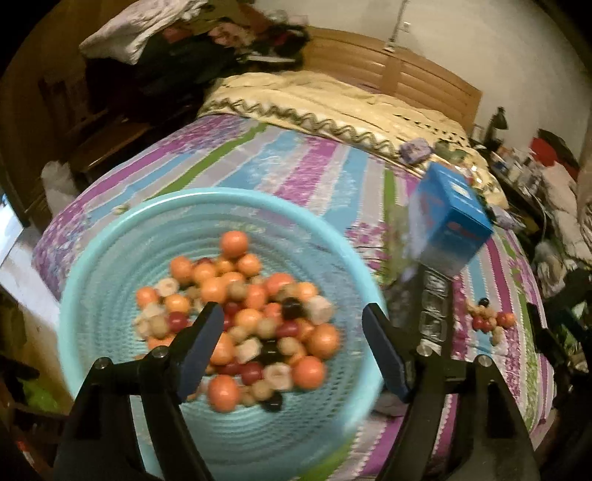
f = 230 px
(1) Tell me the distance from the viewpoint to the point at (307, 190).
Solution: about 20.5 in
(2) The striped bedspread at (303, 174) or the wood headboard at (407, 78), which one's closer?
Solution: the striped bedspread
(3) Find the distance between the turquoise basket at (111, 237) and the camera.
Solution: about 8.5 in
(4) the point at (224, 291) further from lens than the point at (368, 297)
Solution: yes
(5) Tell me if the point at (362, 196) is nearer to the camera than 30 in.
Solution: yes
(6) Quick one: depth of the point at (193, 169)?
Solution: about 19.5 in
